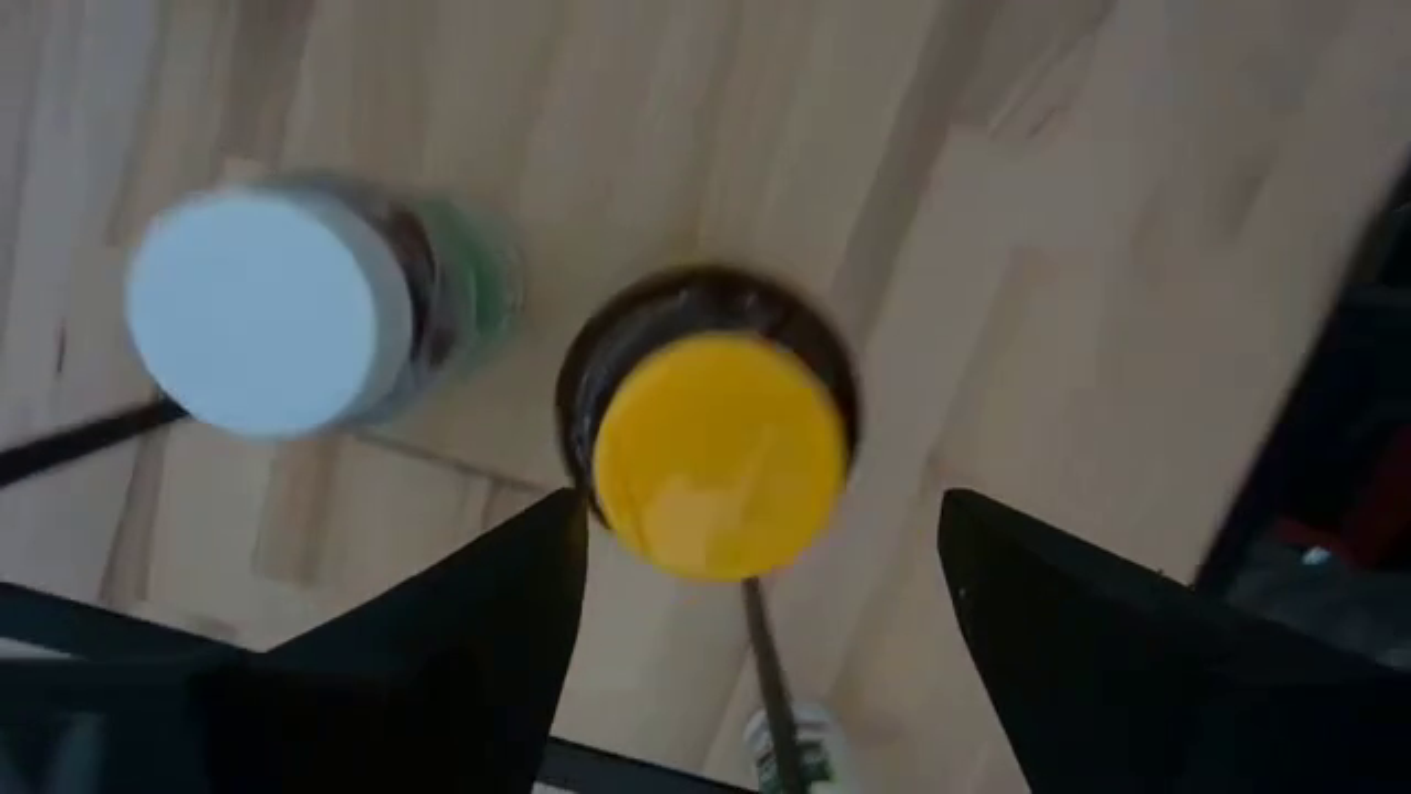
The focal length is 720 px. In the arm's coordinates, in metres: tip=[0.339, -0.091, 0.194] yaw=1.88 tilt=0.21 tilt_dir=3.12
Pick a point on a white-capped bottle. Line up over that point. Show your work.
White-capped bottle: at (267, 309)
Going straight down, the gripper lands at: (755, 485)
Error right in the image ≈ -0.095 m
Error up in the image ≈ 0.034 m
Image right, in the arm's axes = (cos(yaw), sin(yaw)) = (cos(1.88), sin(1.88)) = (-0.304, 0.953)
Image up, in the arm's axes = (-sin(yaw), cos(yaw)) = (-0.953, -0.304)
Move = error right × image right + error up × image up = -0.095 × (-0.304, 0.953) + 0.034 × (-0.953, -0.304) = (-0.004, -0.101) m
New position = tip + move = (0.339, -0.091) + (-0.004, -0.101) = (0.335, -0.192) m
Length of the move = √((-0.004)² + (-0.101)²) = 0.101 m
Lined up to begin with (within 0.02 m)? 0.101 ≥ 0.02, so no
